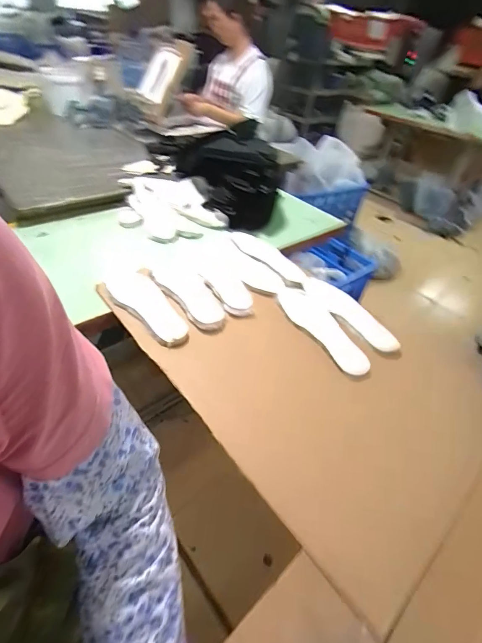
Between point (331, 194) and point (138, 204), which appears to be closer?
point (138, 204)

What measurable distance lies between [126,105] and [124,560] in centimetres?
187.5

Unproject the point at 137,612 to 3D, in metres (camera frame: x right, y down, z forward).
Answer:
(-0.074, 0.208, 0.234)

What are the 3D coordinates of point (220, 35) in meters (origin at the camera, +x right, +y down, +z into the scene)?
(-0.102, -1.435, 1.649)

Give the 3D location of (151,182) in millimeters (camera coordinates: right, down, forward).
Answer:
(-294, -456, 1077)

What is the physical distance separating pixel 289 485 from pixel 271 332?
1.022 ft

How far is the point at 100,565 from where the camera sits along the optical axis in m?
0.244

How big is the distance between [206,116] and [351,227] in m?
1.063

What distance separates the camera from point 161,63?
139.8 centimetres

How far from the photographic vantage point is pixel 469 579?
444 millimetres

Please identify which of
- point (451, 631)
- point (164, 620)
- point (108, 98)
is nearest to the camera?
point (164, 620)

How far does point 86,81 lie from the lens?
1.721 m

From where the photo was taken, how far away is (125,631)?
9.01 inches

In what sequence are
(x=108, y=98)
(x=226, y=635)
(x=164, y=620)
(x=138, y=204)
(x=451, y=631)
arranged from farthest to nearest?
(x=108, y=98) > (x=138, y=204) > (x=451, y=631) > (x=226, y=635) > (x=164, y=620)

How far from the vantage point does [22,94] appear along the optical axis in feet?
6.056

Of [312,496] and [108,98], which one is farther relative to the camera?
[108,98]

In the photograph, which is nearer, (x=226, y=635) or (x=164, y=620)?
(x=164, y=620)

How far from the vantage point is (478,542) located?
46.5 centimetres

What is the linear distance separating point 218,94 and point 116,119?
21.98 inches

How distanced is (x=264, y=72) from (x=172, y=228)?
1155 mm

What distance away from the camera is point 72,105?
67.94 inches

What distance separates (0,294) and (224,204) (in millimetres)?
953

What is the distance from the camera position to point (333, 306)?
78.8 centimetres
